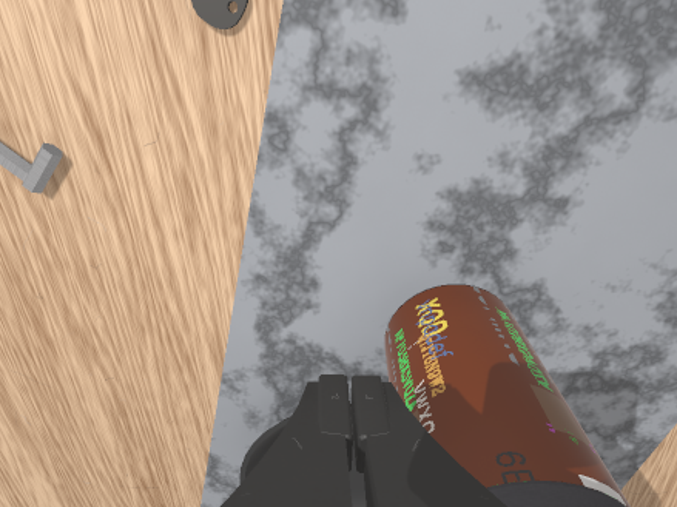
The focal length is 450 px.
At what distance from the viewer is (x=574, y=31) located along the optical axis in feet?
0.604

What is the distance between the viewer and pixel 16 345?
250 mm

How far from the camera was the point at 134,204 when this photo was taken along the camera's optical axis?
0.215m

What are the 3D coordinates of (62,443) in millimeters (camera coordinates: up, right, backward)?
(-126, -183, -280)

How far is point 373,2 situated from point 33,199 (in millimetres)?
179

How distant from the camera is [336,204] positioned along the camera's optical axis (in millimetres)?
212

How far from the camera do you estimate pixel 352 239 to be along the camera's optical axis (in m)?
0.219

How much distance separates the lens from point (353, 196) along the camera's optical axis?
0.210 m

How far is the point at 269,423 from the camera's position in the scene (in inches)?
10.50

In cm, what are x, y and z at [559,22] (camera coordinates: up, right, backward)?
(8.6, 8.2, -18.3)

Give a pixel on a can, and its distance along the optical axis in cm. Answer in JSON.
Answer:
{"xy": [511, 426], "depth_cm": 13.7}

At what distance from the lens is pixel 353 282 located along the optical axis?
0.747ft

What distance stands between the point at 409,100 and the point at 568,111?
0.064 meters
